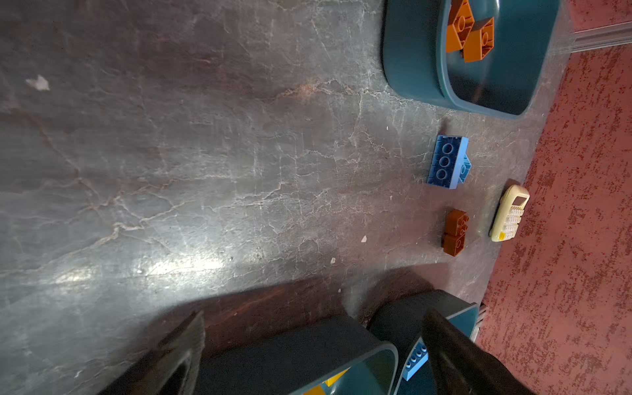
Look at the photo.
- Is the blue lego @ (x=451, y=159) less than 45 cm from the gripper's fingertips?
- yes
